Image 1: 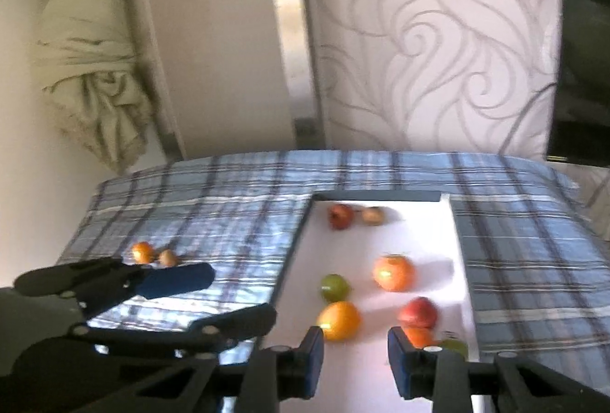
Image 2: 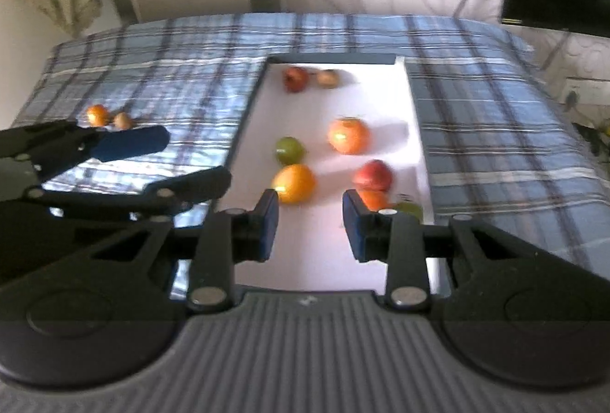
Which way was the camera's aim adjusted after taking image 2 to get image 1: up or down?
Up
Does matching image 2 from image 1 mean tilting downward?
Yes
